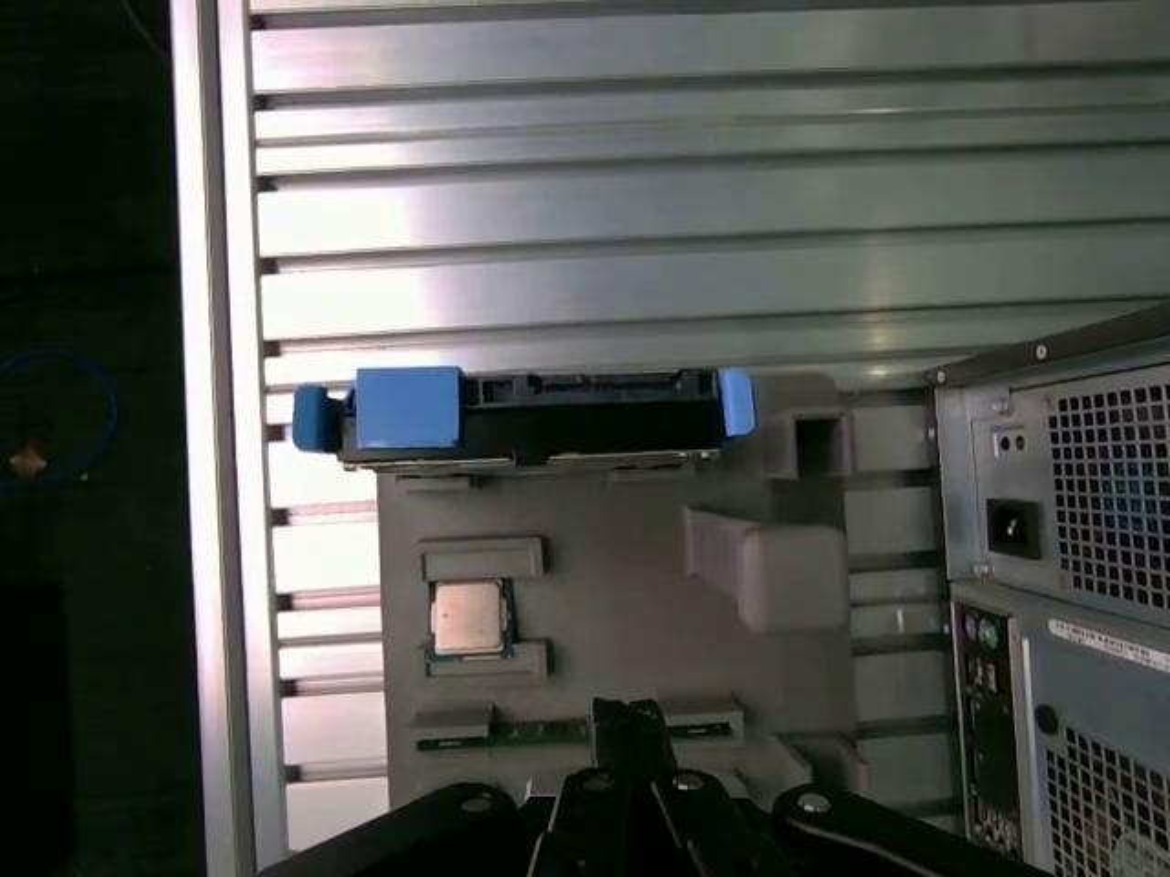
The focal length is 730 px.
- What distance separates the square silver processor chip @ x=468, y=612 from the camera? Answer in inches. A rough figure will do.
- about 13 inches
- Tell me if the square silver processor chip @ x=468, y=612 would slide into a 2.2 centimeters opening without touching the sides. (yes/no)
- no
